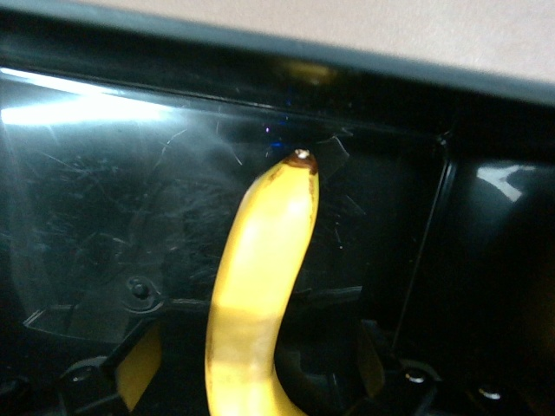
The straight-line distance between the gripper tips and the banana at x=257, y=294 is 1.3 in.
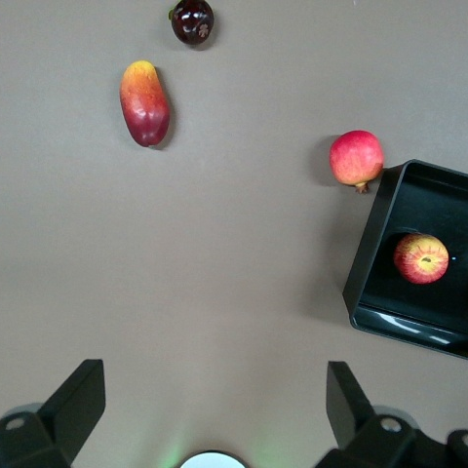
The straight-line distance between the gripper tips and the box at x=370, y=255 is 16.3 in.
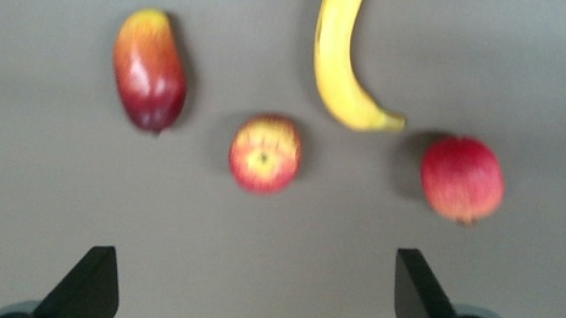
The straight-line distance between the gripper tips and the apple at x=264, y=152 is 10.9 in.
